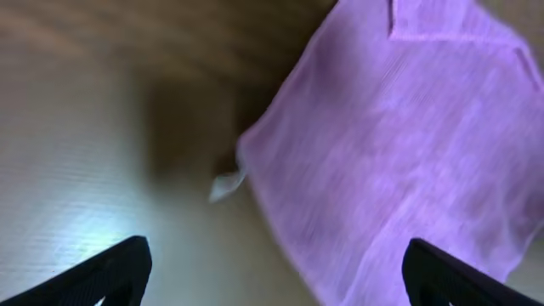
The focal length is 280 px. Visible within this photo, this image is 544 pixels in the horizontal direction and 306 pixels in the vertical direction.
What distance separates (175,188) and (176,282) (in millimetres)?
61

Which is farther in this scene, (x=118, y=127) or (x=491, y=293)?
(x=118, y=127)

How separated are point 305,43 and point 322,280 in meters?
0.17

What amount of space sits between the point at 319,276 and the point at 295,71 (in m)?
0.15

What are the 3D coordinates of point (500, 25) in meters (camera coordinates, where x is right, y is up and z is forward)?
(0.189, 0.107, 0.229)

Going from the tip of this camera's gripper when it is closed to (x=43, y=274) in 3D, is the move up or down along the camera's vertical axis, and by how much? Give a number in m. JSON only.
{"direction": "down", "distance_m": 0.032}

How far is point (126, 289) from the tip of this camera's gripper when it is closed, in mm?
46

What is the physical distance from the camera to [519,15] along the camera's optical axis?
0.817 feet

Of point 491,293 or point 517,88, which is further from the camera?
point 517,88

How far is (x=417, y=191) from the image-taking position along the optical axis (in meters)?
0.23

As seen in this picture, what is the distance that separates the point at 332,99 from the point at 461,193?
0.520 feet

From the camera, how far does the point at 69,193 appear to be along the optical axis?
5.82 inches

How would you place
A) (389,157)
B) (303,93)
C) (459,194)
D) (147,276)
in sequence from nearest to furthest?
1. (147,276)
2. (303,93)
3. (389,157)
4. (459,194)

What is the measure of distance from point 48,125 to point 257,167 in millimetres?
117

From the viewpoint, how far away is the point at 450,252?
25.0 centimetres

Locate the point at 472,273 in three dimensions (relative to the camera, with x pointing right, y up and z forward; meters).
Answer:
(0.048, -0.029, 0.067)

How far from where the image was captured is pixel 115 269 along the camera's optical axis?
77mm

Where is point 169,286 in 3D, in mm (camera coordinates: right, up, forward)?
(-65, -83, 171)

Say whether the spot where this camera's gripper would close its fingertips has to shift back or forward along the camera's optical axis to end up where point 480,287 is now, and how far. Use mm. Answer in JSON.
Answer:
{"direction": "back", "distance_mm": 35}

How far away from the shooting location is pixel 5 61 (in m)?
0.13

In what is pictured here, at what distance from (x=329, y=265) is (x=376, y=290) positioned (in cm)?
5.4

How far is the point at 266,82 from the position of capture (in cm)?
17.8

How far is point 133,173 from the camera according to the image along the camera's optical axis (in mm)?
158

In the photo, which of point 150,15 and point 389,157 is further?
point 389,157

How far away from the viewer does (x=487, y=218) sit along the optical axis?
0.26m

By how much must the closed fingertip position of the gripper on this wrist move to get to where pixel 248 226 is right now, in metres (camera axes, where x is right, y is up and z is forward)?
(-0.016, -0.015, 0.089)

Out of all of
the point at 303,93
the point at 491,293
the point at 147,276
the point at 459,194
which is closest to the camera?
the point at 491,293
